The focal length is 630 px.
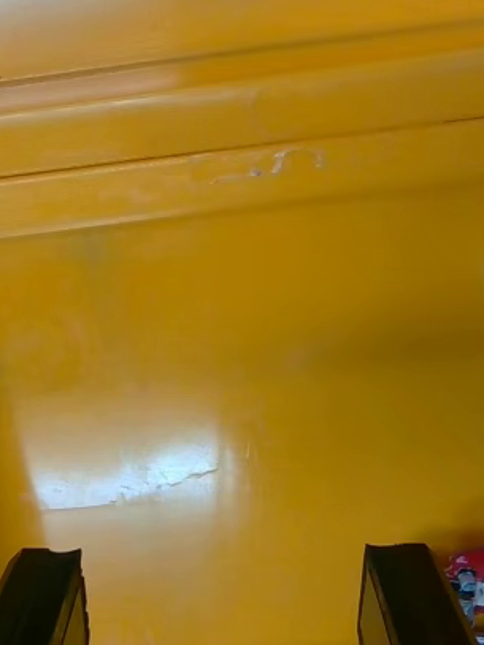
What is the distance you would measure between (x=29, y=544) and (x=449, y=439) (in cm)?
18.6

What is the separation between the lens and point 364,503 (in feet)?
0.874

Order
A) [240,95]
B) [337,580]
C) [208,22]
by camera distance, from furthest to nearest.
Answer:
[337,580] → [208,22] → [240,95]

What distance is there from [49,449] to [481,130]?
0.202 meters

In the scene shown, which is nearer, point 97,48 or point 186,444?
point 97,48

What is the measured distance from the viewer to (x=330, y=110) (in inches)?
5.40

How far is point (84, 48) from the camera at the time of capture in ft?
0.630

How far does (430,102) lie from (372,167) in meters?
0.019

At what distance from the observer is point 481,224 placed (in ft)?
0.704

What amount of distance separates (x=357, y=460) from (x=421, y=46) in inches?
6.21

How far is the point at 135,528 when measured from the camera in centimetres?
27.4

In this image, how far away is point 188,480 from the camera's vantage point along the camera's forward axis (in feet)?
0.861

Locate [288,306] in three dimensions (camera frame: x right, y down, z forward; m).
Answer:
(0.017, -0.006, 0.228)

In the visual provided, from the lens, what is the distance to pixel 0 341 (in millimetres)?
237

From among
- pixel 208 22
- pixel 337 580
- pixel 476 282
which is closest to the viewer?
pixel 208 22

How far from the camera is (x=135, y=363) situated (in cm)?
23.9

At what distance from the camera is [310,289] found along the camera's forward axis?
22.5 cm

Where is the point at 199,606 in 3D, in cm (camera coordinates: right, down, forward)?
(-2.0, 12.9, 29.2)

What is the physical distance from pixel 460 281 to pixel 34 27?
168mm

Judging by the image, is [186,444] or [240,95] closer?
[240,95]

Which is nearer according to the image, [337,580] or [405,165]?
[405,165]

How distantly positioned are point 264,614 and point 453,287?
0.174 meters

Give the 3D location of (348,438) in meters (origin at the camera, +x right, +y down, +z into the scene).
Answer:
(0.042, 0.046, 0.252)
